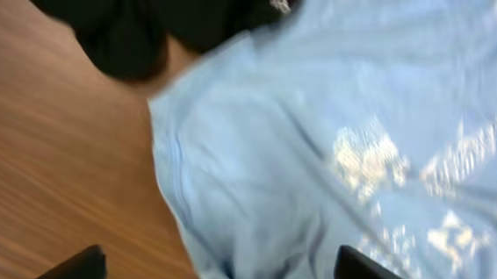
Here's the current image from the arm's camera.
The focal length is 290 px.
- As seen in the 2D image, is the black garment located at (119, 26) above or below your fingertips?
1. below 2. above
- 2
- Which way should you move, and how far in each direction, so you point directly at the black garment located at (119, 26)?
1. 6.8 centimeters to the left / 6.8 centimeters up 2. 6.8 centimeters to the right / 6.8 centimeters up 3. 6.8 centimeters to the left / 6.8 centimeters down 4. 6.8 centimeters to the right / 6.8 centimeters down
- 1
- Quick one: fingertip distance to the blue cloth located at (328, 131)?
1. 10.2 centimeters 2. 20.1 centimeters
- 2
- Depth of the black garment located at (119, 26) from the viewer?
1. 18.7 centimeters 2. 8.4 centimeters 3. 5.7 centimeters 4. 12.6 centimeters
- 1
